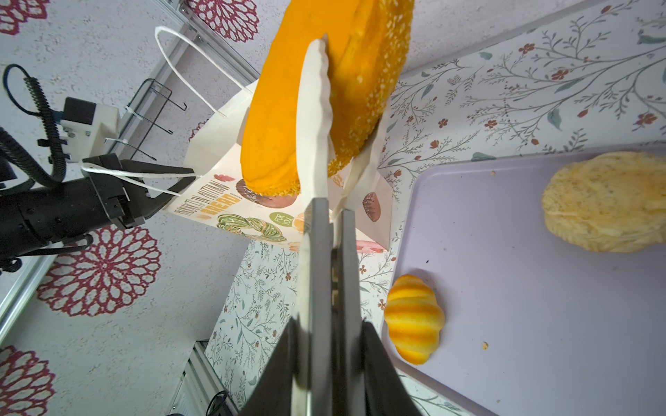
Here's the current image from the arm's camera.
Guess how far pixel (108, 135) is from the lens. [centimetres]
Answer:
28.8
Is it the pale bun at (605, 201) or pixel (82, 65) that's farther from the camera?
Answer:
pixel (82, 65)
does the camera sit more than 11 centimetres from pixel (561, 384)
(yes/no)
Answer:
Yes
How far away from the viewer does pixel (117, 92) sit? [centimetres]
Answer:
53.3
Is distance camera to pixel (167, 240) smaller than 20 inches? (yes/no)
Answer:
No
